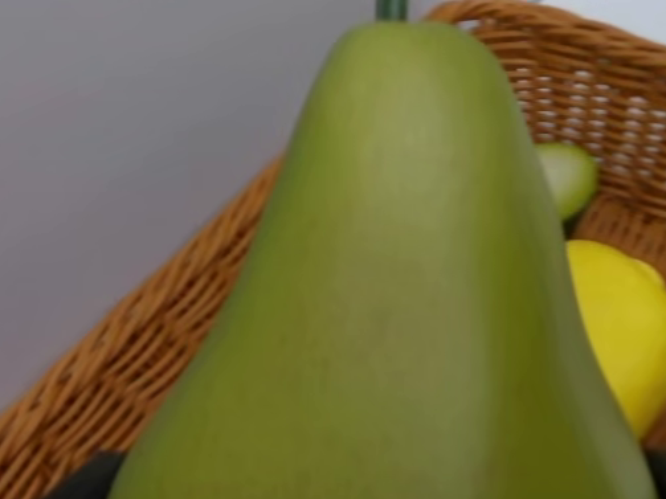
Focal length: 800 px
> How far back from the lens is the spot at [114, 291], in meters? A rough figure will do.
0.35
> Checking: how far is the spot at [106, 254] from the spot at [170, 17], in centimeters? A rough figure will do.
10
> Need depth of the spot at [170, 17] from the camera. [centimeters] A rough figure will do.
31
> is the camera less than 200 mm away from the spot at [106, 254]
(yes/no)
No.
